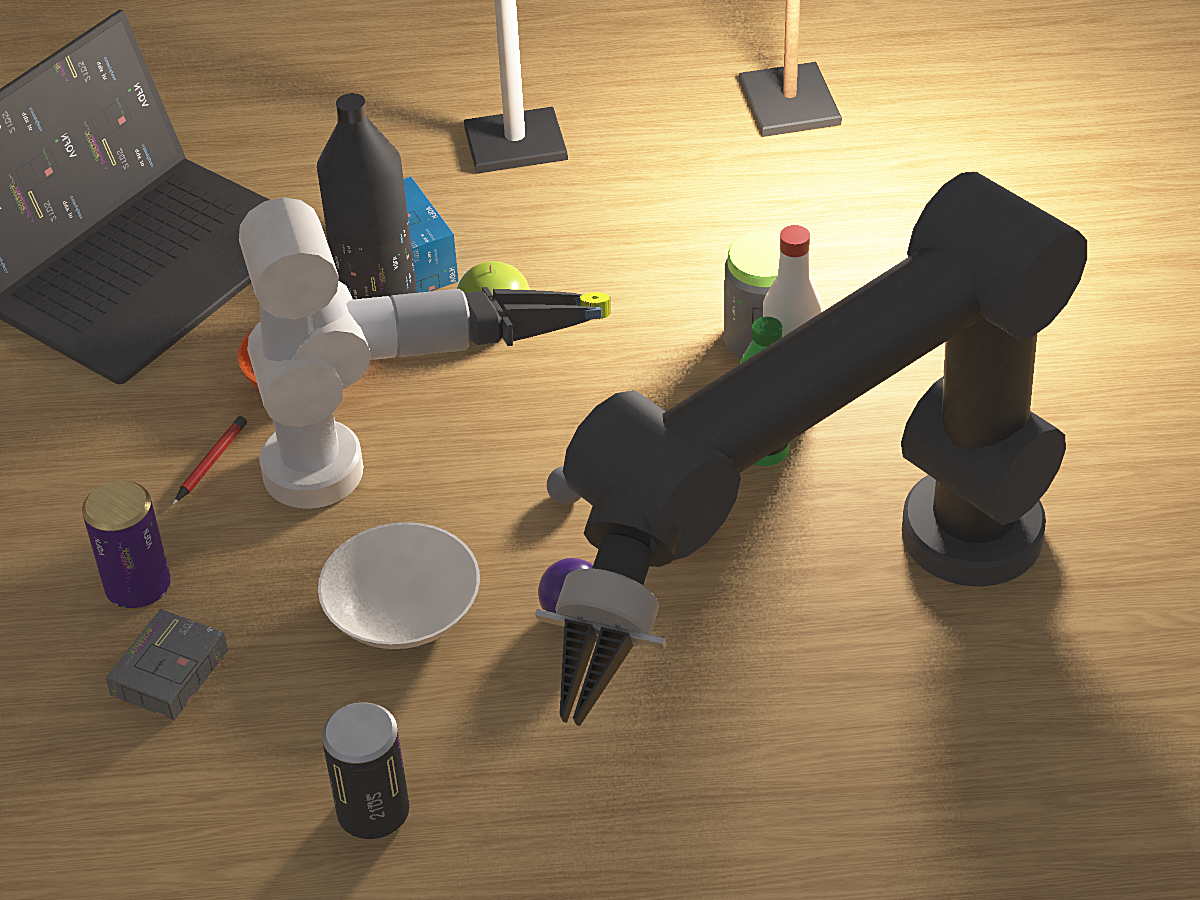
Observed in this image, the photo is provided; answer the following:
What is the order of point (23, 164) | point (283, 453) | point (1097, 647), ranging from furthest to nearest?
point (23, 164)
point (283, 453)
point (1097, 647)

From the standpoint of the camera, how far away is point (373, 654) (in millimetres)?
2177

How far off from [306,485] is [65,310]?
427 millimetres

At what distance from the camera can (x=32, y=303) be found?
253.6 cm

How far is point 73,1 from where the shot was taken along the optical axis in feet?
9.780

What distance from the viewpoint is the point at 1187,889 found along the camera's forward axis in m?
1.961

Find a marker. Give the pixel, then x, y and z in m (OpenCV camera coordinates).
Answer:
[211,457], at (-0.407, 0.008, 2.358)

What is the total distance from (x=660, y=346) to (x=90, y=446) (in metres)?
0.622

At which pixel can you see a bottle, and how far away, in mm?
[365, 206], 2327 mm

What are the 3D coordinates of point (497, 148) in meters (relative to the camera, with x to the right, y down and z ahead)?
(-0.123, -0.362, 2.705)

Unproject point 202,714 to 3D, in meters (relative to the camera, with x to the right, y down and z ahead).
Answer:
(-0.376, 0.250, 2.132)

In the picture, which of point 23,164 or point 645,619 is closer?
point 645,619

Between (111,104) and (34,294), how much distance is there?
0.248 meters

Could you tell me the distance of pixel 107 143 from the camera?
2.625 metres

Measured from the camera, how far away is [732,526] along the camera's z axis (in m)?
2.280

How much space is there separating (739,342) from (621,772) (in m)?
0.564

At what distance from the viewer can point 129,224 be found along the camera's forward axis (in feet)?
8.627

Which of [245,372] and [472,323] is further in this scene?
[245,372]

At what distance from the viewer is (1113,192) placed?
263.3 centimetres
